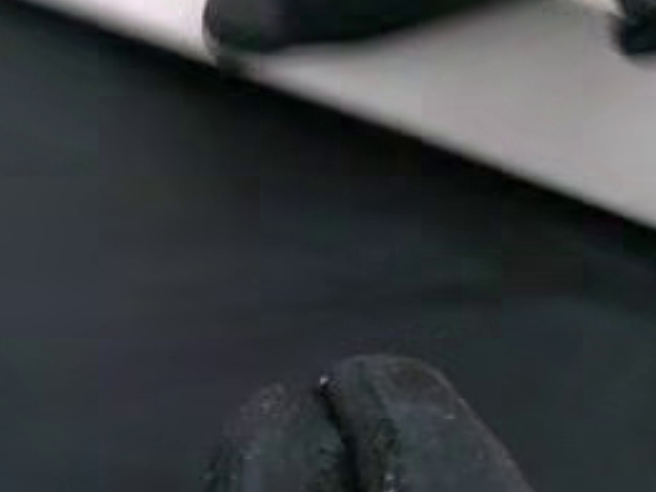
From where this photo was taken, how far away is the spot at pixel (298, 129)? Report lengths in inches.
9.0 inches
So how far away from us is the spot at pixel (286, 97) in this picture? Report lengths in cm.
22.9 centimetres
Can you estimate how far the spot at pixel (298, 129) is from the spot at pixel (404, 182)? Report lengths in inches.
1.1 inches
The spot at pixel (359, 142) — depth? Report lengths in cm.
23.3 centimetres
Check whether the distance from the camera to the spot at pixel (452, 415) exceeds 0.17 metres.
no
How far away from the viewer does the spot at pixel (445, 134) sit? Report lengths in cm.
23.0 centimetres
